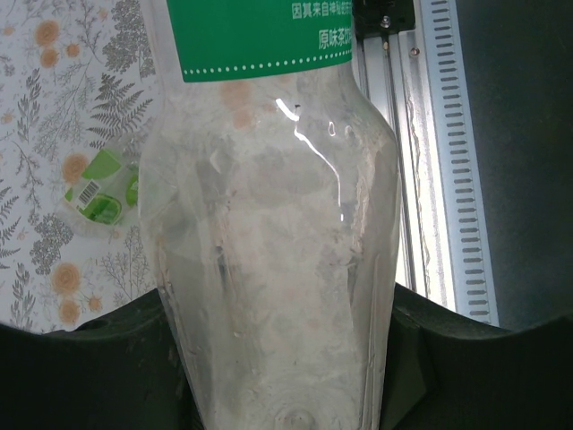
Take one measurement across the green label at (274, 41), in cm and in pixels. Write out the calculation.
Actual size ~ 3.1 cm
Opposite edges: (175, 41), (350, 41)
Size in the image = 350 - 175 = 175 px
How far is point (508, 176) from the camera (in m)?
0.384
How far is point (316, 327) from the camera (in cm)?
7.2
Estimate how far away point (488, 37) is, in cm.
40.7
